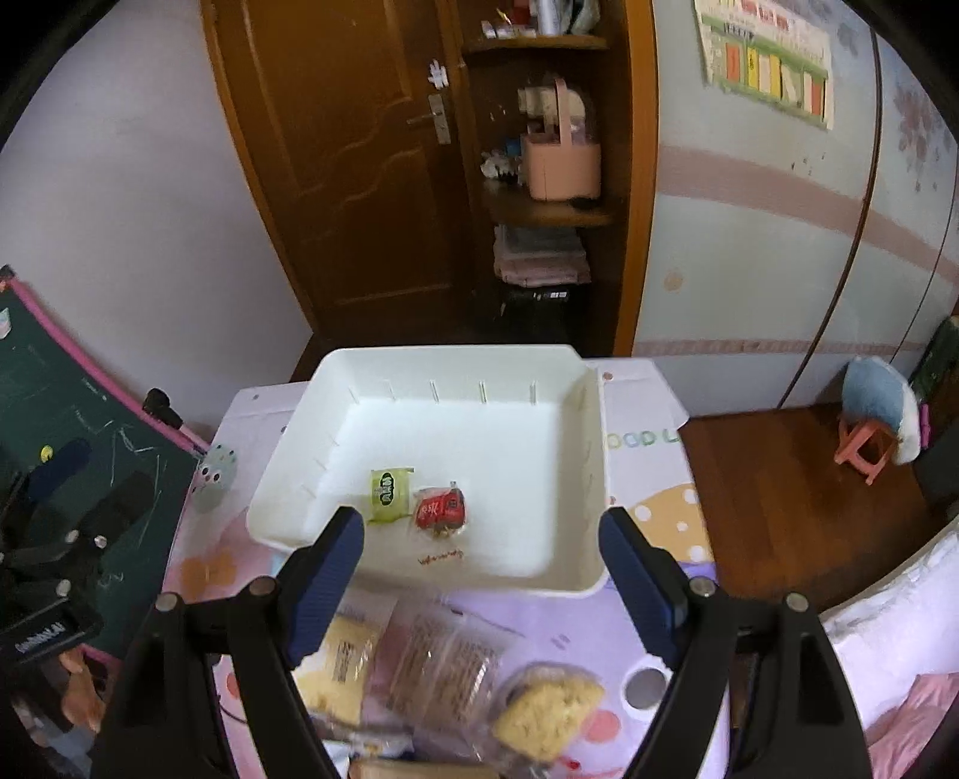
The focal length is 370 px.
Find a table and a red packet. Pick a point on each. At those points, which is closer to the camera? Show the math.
Table: pixel (647, 431), depth: about 39.5 cm
Red packet: pixel (441, 509), depth: about 33.3 cm
Comparison: 33.3 < 39.5
Closer: red packet
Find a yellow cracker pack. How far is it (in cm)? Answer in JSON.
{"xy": [549, 716], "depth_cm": 20.2}
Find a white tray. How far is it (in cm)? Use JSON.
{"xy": [557, 574], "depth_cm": 30.7}
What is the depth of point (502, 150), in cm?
102.2
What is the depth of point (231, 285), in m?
1.054
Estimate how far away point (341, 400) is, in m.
0.446
